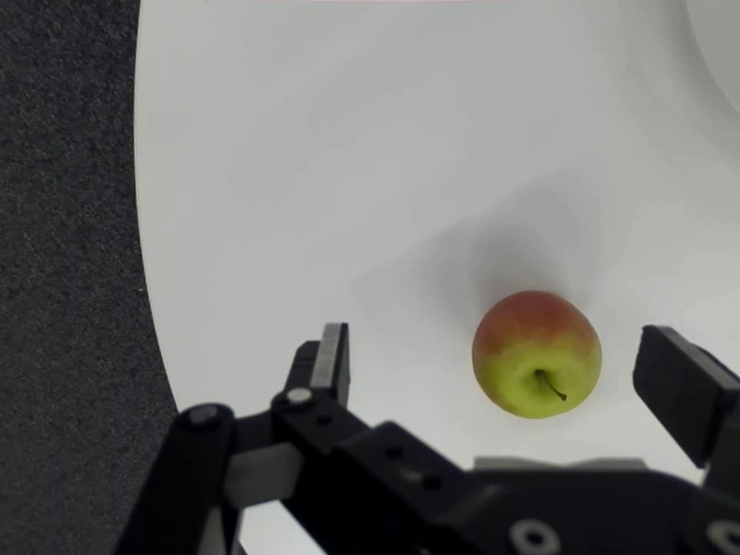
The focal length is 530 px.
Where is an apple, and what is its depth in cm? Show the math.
Location: (536, 341)
Opposite edges: (472, 354), (600, 354)
Apparent size = 600 - 472 = 128 px
Real size ≈ 6.4 cm
Depth = focal length * real size / apparent size = 530 * 6.4 / 128 = 26.5 cm
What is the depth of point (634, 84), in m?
0.266
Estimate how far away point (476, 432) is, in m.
0.356
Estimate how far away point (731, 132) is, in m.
0.268
